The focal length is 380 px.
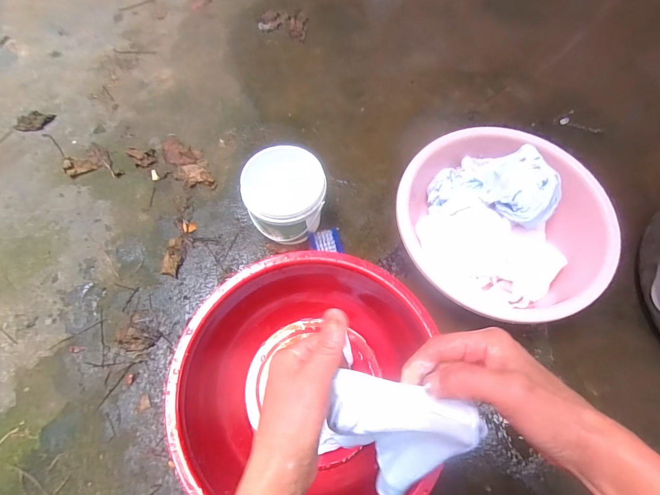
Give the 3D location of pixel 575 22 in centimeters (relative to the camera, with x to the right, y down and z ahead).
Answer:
(55.5, -51.0, 85.3)

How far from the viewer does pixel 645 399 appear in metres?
0.56

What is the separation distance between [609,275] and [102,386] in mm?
757

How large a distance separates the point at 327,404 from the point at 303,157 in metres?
0.40

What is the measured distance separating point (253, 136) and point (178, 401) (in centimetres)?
49.8

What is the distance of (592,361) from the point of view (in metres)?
0.59

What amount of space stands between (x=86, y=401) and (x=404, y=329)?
1.598 feet

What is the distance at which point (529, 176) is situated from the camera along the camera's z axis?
1.816ft

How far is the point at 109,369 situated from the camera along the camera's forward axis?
0.59 m

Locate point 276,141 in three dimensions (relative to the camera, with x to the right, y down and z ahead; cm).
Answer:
(-10.5, -20.8, 74.2)

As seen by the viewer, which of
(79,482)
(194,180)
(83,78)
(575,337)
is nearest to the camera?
(79,482)

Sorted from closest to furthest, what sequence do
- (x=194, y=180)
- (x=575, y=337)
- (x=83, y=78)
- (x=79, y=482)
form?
(x=79, y=482) < (x=575, y=337) < (x=194, y=180) < (x=83, y=78)

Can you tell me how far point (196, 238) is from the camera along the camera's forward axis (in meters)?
0.66

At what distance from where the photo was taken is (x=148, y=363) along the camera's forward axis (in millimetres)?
586

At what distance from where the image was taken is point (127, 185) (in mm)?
705

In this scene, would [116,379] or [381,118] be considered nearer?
[116,379]

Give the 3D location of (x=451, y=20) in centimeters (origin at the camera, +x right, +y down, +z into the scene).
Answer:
(27.7, -51.8, 85.9)

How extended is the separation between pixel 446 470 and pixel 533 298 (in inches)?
11.22

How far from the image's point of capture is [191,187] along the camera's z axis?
70.5 centimetres

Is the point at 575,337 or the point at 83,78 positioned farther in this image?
the point at 83,78

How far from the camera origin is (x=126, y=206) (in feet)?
2.25

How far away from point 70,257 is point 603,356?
88.9cm

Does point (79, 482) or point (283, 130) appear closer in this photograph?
point (79, 482)
